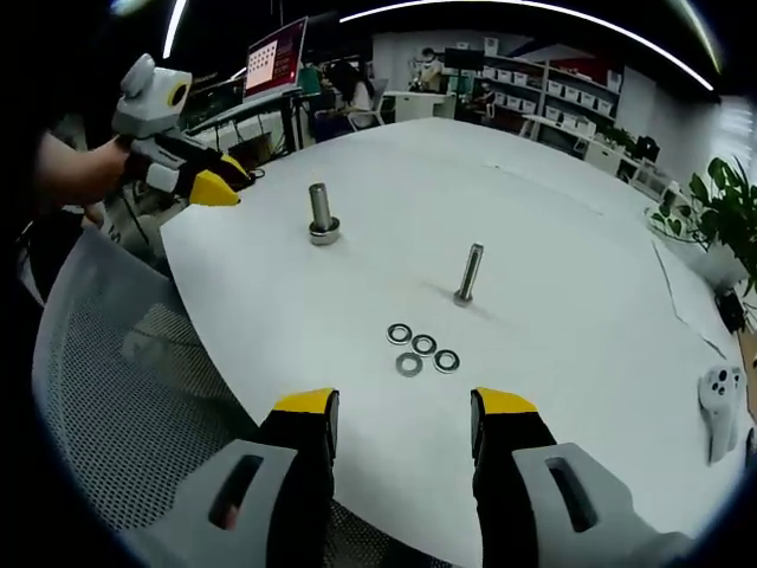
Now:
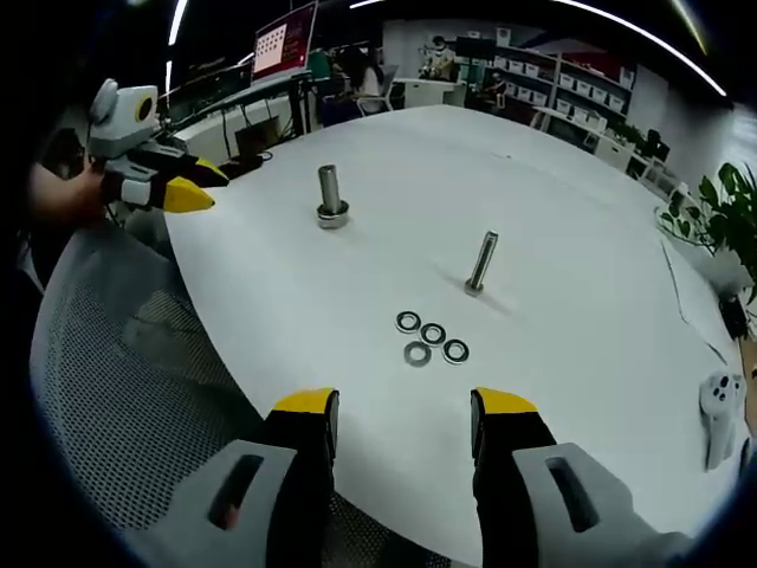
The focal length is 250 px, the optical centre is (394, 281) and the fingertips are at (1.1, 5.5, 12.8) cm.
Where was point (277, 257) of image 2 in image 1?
[270, 273]
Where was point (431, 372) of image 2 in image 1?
[423, 381]
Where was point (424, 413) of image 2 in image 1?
[418, 420]
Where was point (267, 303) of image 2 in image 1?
[262, 318]
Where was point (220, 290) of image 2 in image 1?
[216, 305]
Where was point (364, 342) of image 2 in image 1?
[357, 353]
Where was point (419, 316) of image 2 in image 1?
[410, 328]
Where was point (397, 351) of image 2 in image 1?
[389, 362]
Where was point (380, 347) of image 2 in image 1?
[372, 357]
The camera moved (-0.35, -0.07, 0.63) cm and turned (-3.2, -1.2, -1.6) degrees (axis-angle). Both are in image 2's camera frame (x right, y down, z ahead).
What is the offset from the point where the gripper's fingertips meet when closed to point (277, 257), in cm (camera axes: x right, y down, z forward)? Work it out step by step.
In image 1: (270, 273)
Lens distortion: small
Corrected for the turn = (270, 273) rotated by (3.2, 1.2, 1.6) degrees = (276, 256)
Shift in x = 276 - 277 = -1 px, too small to triangulate
Depth by eye ~ 24.0 cm
Right of the camera ~ -12.2 cm
Down from the camera ~ -2.6 cm
From the fingertips = (right, down, depth) - fingertips = (-12.2, -2.6, 24.0) - (1.1, 5.5, 12.8) = (-13.3, -8.1, 11.2) cm
Would closing now pinch that exact spot? no
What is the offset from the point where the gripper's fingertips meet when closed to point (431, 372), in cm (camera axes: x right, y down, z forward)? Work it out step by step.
In image 1: (423, 381)
Lens distortion: small
Corrected for the turn = (423, 381) rotated by (3.2, 1.2, 1.6) degrees = (425, 366)
Shift in x = 425 - 431 = -6 px, too small to triangulate
Depth by eye ~ 16.4 cm
Right of the camera ~ 2.5 cm
Down from the camera ~ 6.3 cm
From the fingertips = (right, down, depth) - fingertips = (2.5, 6.3, 16.4) - (1.1, 5.5, 12.8) = (1.4, 0.8, 3.6) cm
Would closing now pinch that exact spot? no
